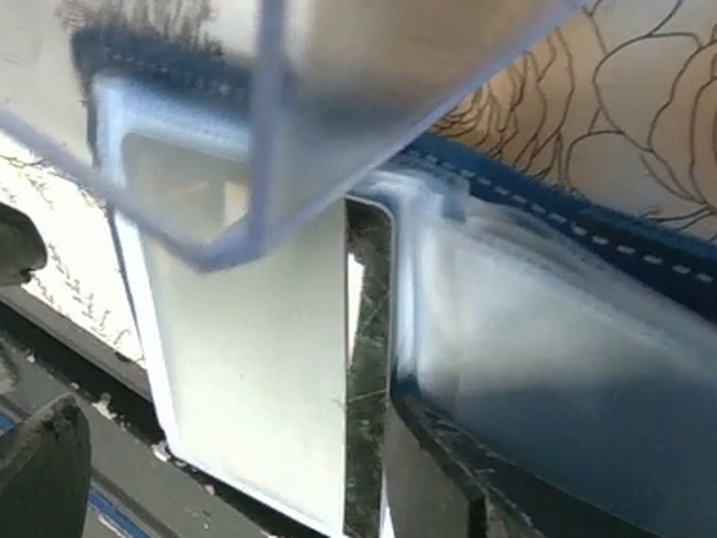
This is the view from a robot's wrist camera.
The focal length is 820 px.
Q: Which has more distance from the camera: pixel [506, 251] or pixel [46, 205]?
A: pixel [46, 205]
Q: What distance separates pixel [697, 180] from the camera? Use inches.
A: 4.1
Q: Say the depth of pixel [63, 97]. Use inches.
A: 6.8
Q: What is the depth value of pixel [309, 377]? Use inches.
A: 5.9
